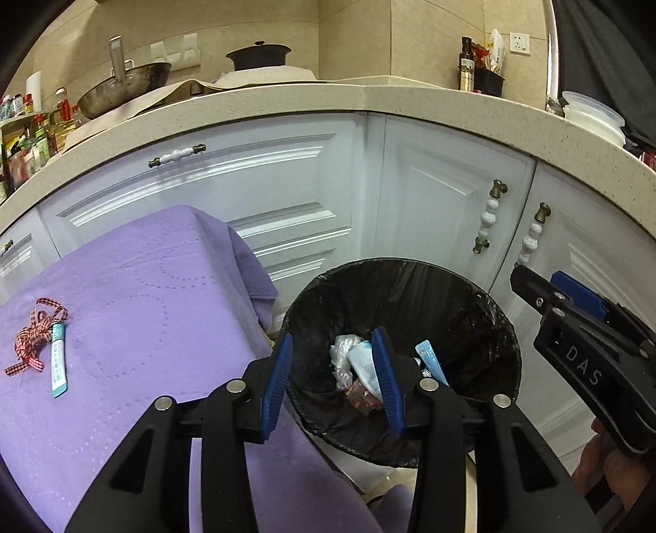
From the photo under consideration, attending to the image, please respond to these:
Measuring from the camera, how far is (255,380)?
0.268 feet

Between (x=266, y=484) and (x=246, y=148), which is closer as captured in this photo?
(x=266, y=484)

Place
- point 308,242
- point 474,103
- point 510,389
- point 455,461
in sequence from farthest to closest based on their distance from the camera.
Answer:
1. point 308,242
2. point 474,103
3. point 510,389
4. point 455,461

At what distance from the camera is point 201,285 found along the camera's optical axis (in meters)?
0.201

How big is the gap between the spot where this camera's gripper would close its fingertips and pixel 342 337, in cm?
24.7

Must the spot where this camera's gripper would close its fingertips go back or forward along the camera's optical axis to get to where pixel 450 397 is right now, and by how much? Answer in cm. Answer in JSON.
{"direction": "back", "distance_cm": 6.3}

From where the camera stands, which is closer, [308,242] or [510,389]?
[510,389]

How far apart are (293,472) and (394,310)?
29.7 centimetres

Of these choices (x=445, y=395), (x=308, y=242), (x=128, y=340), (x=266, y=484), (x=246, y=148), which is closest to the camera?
(x=445, y=395)

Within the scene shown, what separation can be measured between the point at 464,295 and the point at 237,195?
469mm

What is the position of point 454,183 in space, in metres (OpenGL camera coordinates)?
(0.204, 0.153, -0.362)

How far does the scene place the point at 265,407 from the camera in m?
0.069

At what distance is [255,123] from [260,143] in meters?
0.046

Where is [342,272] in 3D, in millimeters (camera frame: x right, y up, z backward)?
(14, 4, -335)

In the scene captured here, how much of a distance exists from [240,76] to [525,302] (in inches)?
29.61

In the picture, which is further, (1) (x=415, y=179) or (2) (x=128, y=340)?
(1) (x=415, y=179)

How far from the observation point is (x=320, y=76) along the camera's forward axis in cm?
81.8

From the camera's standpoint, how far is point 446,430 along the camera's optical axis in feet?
0.177

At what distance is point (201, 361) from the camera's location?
14.3 centimetres

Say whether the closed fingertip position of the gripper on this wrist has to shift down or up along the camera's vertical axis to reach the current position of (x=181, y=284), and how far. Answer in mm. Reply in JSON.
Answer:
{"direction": "up", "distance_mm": 26}

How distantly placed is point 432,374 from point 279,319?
0.533 meters

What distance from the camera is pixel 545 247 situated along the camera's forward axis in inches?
9.61

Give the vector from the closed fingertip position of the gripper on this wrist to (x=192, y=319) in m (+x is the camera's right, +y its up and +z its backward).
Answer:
(-0.107, 0.001, -0.039)

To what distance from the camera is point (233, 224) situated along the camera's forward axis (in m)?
0.529

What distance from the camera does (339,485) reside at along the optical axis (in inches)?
3.79

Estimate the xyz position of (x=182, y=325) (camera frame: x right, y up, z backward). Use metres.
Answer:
(-0.113, -0.038, -0.164)

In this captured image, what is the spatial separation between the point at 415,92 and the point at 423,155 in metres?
0.122
